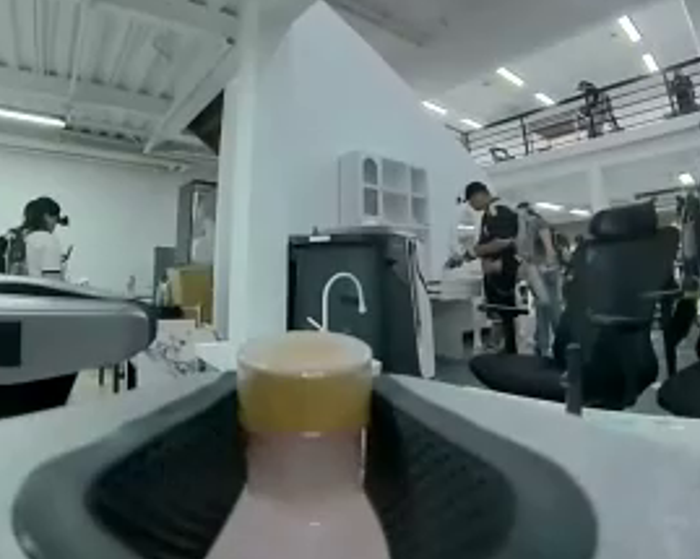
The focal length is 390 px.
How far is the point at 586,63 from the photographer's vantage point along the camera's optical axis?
264.11 inches

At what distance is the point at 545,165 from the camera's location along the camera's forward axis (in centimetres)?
597.9

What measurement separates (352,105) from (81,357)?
3.843 meters

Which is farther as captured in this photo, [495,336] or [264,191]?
[495,336]

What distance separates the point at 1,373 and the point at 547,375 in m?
1.604

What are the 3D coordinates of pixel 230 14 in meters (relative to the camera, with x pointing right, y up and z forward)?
(-0.814, 1.832, 2.238)

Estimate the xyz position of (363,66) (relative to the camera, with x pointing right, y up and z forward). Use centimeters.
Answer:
(18.2, 222.1, 373.3)

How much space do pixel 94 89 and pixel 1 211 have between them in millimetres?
2121

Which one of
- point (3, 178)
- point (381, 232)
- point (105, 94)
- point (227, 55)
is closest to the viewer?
point (381, 232)

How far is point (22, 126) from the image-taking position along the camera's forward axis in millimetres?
3631

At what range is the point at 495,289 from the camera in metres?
3.505

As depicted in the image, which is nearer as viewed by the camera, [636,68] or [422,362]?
[422,362]

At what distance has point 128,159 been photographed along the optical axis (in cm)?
450.9

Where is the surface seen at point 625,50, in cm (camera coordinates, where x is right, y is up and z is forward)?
(562.7, 415.6, 618.5)

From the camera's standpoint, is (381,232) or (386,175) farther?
(386,175)

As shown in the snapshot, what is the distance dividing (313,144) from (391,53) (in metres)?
5.330

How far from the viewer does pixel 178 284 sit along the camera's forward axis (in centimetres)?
286.0

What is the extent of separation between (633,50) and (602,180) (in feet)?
11.272

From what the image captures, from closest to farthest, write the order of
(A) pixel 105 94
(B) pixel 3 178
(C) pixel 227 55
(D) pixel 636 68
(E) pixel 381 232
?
(E) pixel 381 232
(C) pixel 227 55
(A) pixel 105 94
(B) pixel 3 178
(D) pixel 636 68

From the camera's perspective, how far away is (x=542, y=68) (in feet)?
23.292

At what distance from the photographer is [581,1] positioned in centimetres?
526.9

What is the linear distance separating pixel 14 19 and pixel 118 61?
966 millimetres

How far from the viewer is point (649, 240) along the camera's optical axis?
1444mm
